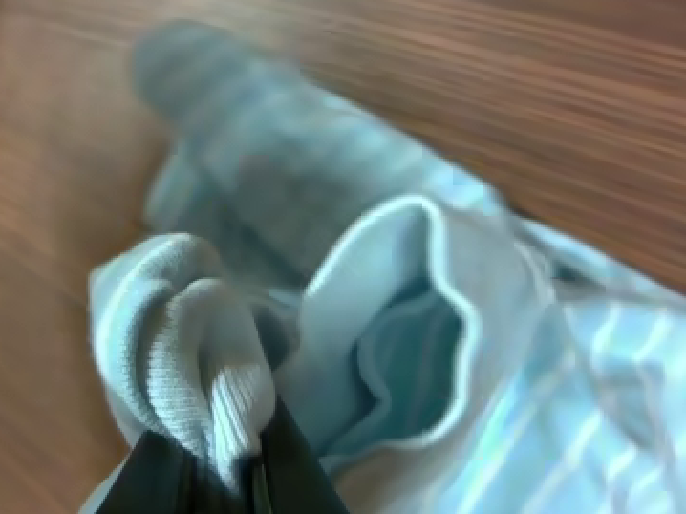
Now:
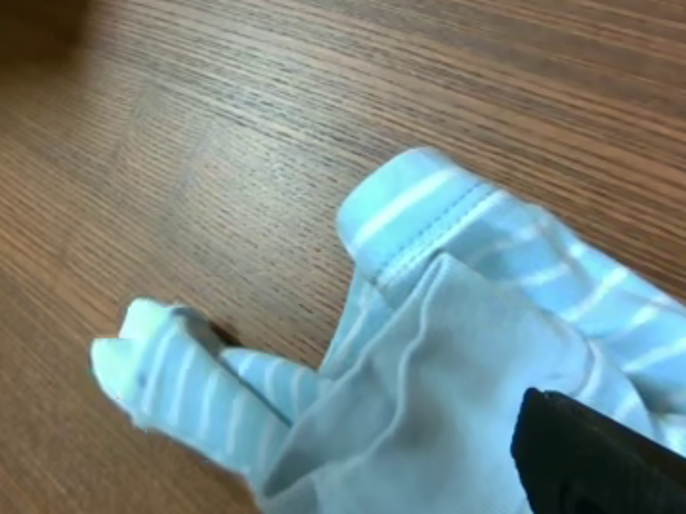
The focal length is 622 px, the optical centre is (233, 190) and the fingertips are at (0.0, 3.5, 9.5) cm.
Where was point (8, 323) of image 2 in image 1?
out of view
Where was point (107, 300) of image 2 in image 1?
[14, 206]
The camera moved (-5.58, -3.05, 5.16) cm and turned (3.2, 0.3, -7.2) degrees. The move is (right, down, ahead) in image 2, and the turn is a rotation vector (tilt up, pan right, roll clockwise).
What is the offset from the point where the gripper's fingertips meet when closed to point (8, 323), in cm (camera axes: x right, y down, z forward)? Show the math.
Same point in image 1: out of view, so can't triangulate
Depth ≈ 25.8 cm
Right of the camera = (x − centre x) × depth / focal length = (8 − 233) × 25.8 / 622 = -9.3 cm
Down from the camera = (y − centre y) × depth / focal length = (323 − 190) × 25.8 / 622 = 5.5 cm
Offset = (right, down, depth) − fingertips = (-9.3, 5.5, 25.8) − (0.0, 3.5, 9.5) = (-9.3, 2.0, 16.3) cm
Would the fingertips close on that exact spot? no
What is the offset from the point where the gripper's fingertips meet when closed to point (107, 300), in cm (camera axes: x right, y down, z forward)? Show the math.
Same point in image 1: (14, 206)
Lens distortion: small
Without the rotation = (14, 206) rotated by (-3.2, -0.3, 7.2) degrees = (7, 213)
Parallax in x = 7 − 107 = -100 px
Pixels from centre = 7 − 233 = -226 px
Depth = (focal length × move right − pixels from centre × move ahead) / parallax = (622 × (-5.58) − (-226) × 5.16) / (-100) = (-3470.76 − (-1166.16)) / (-100) = -2304.6 / (-100) = 23.0 cm
Right of the camera = (x − centre x) × depth / focal length = (107 − 233) × 23.0 / 622 = -4.7 cm
Down from the camera = (y − centre y) × depth / focal length = (300 − 190) × 23.0 / 622 = 4.1 cm
Offset = (right, down, depth) − fingertips = (-4.7, 4.1, 23.0) − (0.0, 3.5, 9.5) = (-4.7, 0.6, 13.5) cm
Would the fingertips close on that exact spot? no
